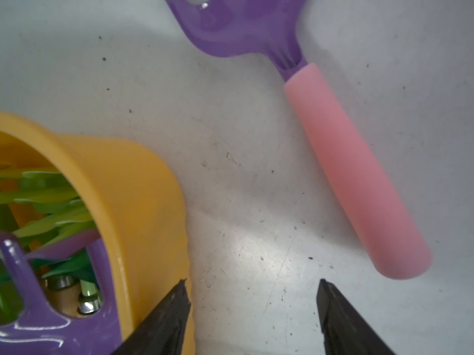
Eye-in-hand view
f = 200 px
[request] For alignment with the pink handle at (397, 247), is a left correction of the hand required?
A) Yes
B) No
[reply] B
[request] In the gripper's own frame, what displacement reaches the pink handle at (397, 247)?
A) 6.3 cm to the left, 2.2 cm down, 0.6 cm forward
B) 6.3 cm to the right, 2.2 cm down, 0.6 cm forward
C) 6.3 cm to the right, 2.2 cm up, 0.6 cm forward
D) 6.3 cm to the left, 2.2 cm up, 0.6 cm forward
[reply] C
